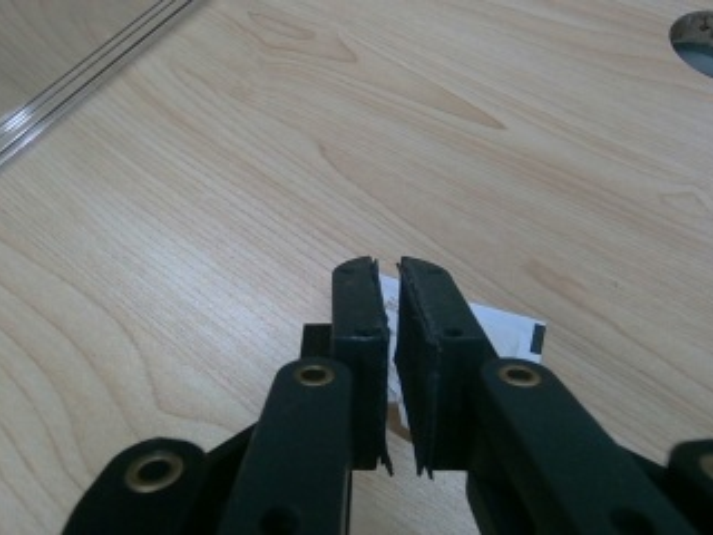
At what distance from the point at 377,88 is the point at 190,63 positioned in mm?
84

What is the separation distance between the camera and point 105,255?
0.168 m

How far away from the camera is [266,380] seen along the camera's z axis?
0.488 feet

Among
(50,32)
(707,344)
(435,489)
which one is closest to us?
(435,489)

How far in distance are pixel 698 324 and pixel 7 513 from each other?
0.707 feet

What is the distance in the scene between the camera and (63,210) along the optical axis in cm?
17.6

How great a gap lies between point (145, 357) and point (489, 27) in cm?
20.5

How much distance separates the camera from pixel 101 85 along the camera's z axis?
20.6cm

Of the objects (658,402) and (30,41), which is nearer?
(658,402)

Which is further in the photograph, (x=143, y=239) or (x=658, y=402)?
(x=143, y=239)

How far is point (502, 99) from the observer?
0.675 ft

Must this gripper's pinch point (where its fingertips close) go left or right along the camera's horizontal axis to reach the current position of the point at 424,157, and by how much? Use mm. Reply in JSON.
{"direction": "right", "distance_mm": 20}

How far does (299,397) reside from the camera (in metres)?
0.067

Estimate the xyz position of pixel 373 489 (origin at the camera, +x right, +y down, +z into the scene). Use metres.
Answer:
(0.005, 0.062, 0.135)

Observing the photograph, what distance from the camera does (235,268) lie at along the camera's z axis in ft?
0.546

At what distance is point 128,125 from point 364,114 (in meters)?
0.097

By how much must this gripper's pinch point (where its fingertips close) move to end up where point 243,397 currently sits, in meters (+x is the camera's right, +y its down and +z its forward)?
(-0.040, 0.033, 0.033)

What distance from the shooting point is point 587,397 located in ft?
0.487

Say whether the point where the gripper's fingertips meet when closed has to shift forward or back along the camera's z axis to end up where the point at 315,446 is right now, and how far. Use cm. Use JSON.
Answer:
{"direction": "back", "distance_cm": 5.5}

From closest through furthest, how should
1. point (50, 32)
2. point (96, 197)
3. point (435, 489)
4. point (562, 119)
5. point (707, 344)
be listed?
point (435, 489)
point (707, 344)
point (96, 197)
point (562, 119)
point (50, 32)

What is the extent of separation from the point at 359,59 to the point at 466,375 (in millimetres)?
177

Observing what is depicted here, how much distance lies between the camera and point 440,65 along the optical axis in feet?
0.705

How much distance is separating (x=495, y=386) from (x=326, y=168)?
134 mm

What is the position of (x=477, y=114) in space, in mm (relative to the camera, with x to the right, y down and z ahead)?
(50, -63, 201)

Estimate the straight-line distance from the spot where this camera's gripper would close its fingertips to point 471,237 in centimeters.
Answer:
7.3

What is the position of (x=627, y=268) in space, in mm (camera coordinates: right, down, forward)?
(94, 0, 169)

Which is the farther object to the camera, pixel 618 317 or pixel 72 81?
pixel 72 81
